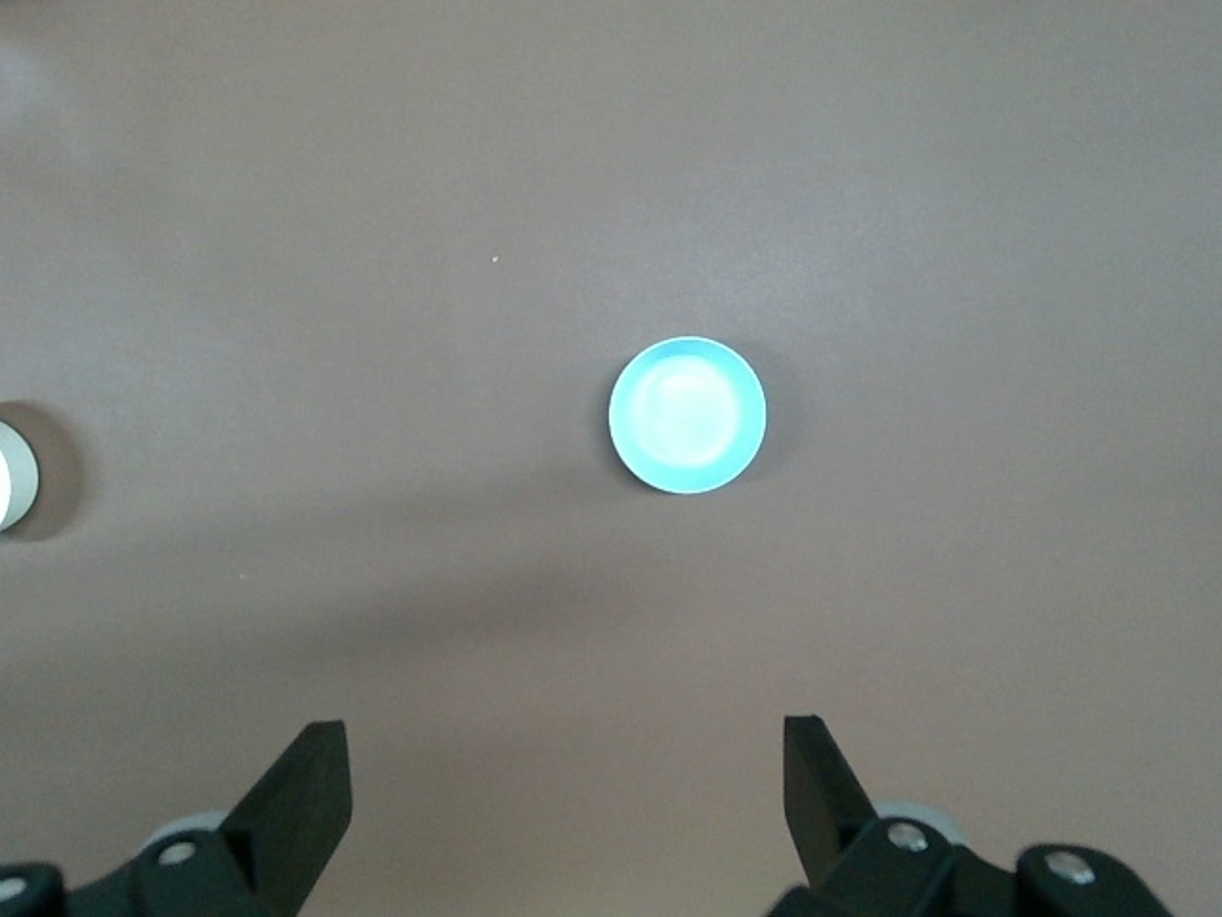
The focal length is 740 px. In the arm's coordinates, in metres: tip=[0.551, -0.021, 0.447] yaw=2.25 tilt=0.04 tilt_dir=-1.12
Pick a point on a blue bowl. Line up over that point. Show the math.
Blue bowl: pixel (690, 411)
Spot straight below the gripper: (619, 475)
Offset right in the image ~ 0.056 m
Offset up in the image ~ 0.052 m
Image right, in the arm's axes = (cos(yaw), sin(yaw)) = (cos(2.25), sin(2.25)) = (-0.628, 0.778)
Image up, in the arm's axes = (-sin(yaw), cos(yaw)) = (-0.778, -0.628)
Move = offset right * image right + offset up * image up = 0.056 * (-0.628, 0.778) + 0.052 * (-0.778, -0.628) = (-0.076, 0.011) m
New position = tip + move = (0.551, -0.021) + (-0.076, 0.011) = (0.475, -0.010) m
Distance to move = sqrt((-0.076)**2 + 0.011**2) = 0.077 m
Already lined up (within 0.02 m)? 0.077 >= 0.02, so no
